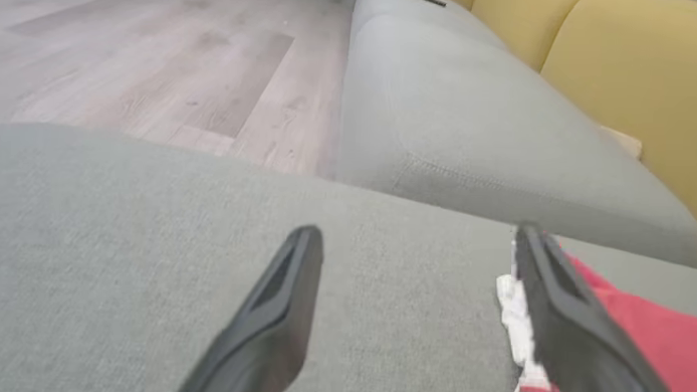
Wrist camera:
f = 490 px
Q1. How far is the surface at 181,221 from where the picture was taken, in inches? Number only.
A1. 13.2

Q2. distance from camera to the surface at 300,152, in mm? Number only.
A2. 1317

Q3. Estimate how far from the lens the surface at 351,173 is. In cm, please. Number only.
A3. 78.8

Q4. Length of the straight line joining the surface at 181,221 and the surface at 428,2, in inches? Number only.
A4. 74.0

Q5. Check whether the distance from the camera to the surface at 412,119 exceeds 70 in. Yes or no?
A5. No.

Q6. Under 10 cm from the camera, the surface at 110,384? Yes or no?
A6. No.

